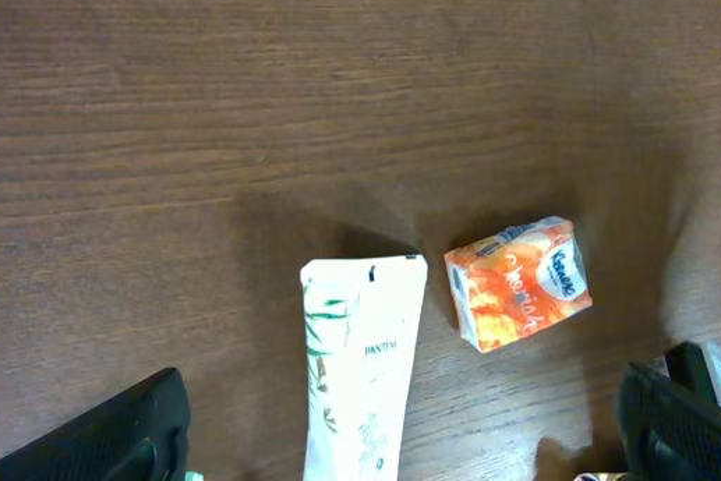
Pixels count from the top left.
If the column index for the orange Kleenex pack were accidentally copied from the white Pantene tube, would it be too small or too large, with columns numbered left to right? -> too small
If some code reports x(the orange Kleenex pack) > x(the white Pantene tube) for this photo, which way across the image, left or right, does its x-axis run? -> right
